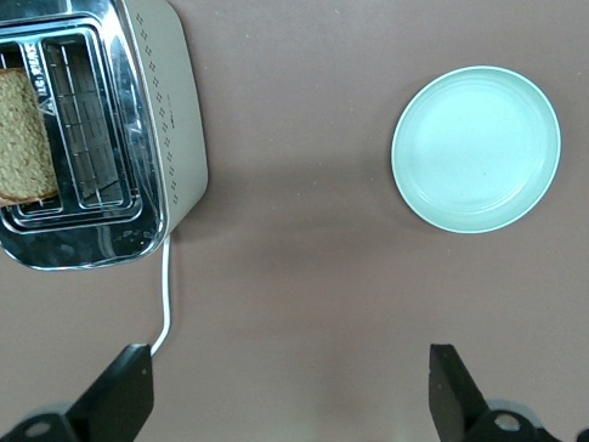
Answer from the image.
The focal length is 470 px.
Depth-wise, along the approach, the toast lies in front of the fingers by 205 millimetres.
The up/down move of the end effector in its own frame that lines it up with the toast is 76 millimetres up.
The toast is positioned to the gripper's left.
